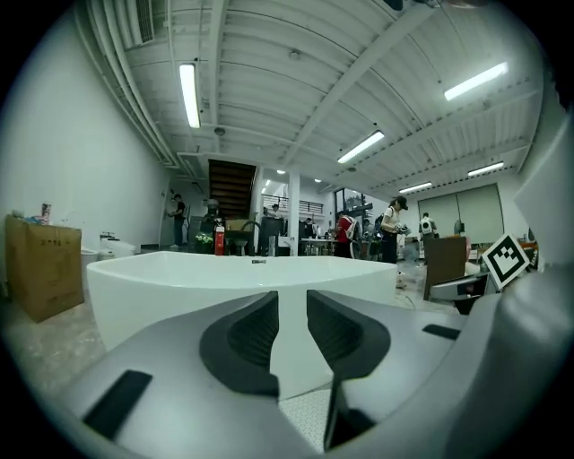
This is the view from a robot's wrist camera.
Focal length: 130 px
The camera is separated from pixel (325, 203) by 5.4 m.
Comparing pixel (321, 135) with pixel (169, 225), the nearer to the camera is pixel (321, 135).
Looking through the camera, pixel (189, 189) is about 3.7 m away.
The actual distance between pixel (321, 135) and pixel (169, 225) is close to 4.8 m.
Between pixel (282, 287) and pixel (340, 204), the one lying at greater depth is pixel (340, 204).
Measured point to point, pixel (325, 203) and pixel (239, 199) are 3.3 m apart.
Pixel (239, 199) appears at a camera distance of 4.2 m.
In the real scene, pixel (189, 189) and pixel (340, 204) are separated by 5.4 m, point to point.
